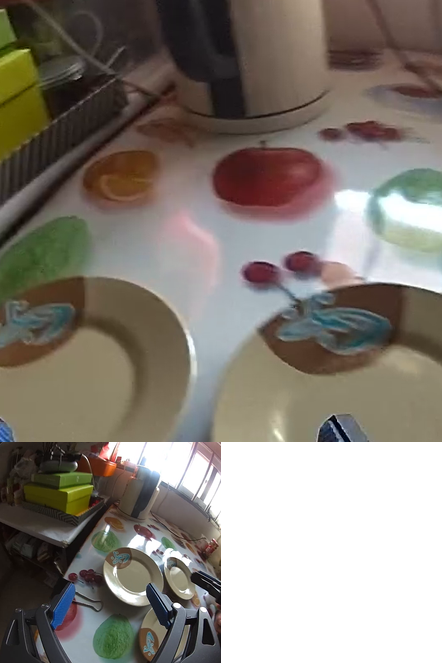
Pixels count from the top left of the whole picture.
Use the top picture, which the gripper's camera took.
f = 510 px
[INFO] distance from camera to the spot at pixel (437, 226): 0.306 m.
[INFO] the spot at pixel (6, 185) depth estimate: 0.417 m.
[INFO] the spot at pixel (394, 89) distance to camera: 0.473 m.
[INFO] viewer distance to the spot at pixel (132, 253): 0.328 m.
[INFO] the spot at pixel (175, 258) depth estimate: 0.318 m.
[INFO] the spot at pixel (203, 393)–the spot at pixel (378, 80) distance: 0.384 m.
